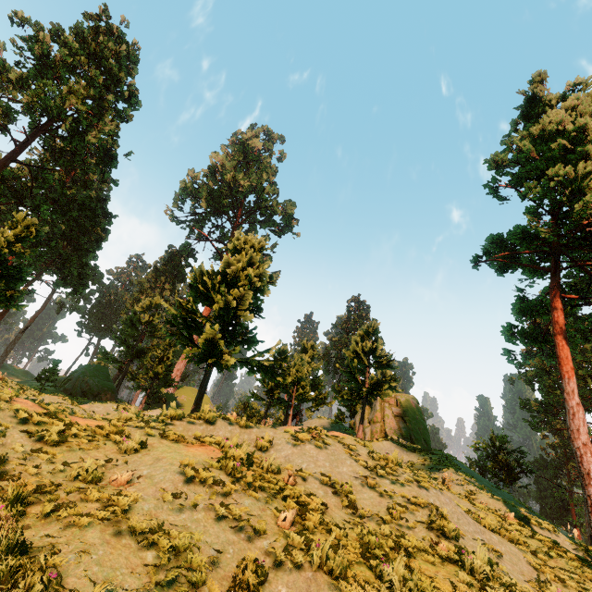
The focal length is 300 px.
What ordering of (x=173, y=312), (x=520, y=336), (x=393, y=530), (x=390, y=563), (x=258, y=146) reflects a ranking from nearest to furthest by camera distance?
(x=390, y=563) < (x=393, y=530) < (x=173, y=312) < (x=520, y=336) < (x=258, y=146)

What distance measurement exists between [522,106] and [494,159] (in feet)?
22.5

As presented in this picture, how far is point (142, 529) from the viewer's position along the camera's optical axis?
13.8 feet

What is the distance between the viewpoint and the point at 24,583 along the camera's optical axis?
315cm

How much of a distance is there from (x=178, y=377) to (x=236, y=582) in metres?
41.8

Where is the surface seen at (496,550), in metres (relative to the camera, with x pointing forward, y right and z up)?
(7.96, 5.38, -6.85)

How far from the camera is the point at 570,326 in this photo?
14.4m

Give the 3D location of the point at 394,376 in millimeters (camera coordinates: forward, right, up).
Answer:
(14977, 4984, -4095)

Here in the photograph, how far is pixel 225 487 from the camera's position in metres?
5.81

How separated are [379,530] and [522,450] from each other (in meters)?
35.0

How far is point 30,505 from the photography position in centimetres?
441

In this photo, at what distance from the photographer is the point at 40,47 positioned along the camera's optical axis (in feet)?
70.3

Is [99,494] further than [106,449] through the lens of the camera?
No

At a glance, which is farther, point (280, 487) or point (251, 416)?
point (251, 416)

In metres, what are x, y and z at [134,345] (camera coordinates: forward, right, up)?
(38.97, -21.25, -6.52)

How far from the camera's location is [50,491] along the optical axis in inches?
186

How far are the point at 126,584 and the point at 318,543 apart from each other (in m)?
3.18

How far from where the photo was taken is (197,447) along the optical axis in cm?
743

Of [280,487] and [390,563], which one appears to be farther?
[280,487]

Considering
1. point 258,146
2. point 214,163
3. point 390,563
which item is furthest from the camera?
point 258,146

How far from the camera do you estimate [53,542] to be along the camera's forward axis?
3.74m

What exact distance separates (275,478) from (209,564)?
3.43m

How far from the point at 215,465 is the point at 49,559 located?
3.32 metres
